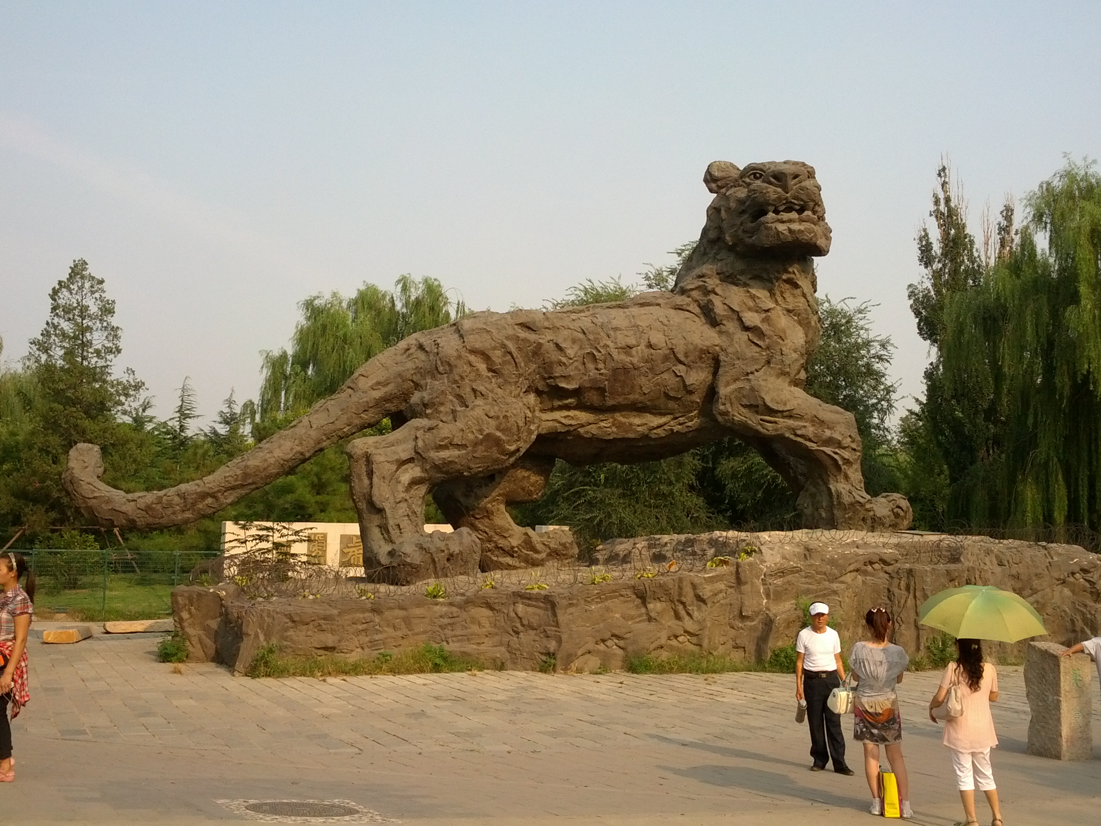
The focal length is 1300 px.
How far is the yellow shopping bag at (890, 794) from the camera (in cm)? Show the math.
Edge pixels: (887, 770), (890, 818)
True size ≈ 22.9 cm
Size in pixels = √((890 - 887)² + (818 - 770)²) = 48 px
Depth = focal length × true size / size in pixels = 1300 × 22.9 / 48 = 620.2 cm
